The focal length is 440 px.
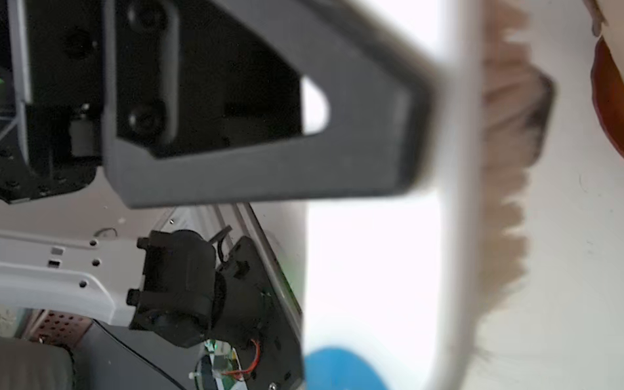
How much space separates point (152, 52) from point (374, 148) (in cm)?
6.2

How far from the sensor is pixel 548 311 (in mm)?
302

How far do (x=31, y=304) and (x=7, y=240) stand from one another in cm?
5.2

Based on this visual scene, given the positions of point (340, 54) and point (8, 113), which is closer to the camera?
point (340, 54)

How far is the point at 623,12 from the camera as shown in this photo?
0.176m

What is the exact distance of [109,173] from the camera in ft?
0.359

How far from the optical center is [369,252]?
0.232 feet

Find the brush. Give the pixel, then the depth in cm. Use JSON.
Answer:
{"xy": [386, 288], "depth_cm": 6.9}

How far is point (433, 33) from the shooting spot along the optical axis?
0.059m

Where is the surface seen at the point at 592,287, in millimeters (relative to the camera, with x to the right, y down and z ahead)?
(188, 57, 288)

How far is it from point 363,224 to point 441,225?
0.014m

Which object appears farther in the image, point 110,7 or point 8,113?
point 8,113

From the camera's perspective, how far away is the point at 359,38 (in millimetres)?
62

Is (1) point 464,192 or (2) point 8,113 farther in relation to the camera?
(2) point 8,113

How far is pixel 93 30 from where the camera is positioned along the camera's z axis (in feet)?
0.338

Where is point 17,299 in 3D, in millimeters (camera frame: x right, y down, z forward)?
(-230, 76, 362)

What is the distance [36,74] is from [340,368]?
8.8 cm

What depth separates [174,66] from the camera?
0.318 ft
